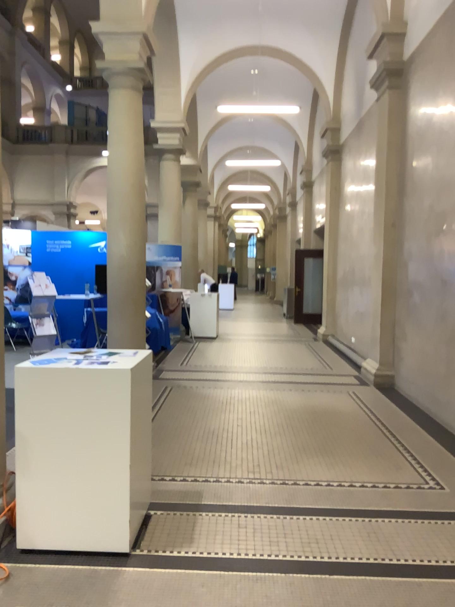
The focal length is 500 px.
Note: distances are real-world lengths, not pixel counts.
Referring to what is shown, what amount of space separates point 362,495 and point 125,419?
1785 mm

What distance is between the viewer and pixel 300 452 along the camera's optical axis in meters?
4.12

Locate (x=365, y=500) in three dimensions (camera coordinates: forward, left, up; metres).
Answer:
(3.31, -0.91, -1.34)

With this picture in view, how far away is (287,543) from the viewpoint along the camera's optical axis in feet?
9.07

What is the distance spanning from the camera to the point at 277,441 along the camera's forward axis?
14.4ft

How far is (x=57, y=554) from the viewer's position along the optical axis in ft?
8.53

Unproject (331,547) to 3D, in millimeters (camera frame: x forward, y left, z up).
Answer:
(2736, -573, -1365)

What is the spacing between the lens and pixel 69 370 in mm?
2570

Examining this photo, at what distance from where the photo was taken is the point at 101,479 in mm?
2605

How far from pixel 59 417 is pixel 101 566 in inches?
30.1

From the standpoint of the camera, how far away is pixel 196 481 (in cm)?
356

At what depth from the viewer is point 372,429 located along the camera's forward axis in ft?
15.5

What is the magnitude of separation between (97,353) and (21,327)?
584 millimetres

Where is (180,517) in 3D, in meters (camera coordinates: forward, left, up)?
(3.03, 0.28, -1.32)

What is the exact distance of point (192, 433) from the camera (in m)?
4.53

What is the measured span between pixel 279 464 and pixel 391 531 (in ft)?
3.60
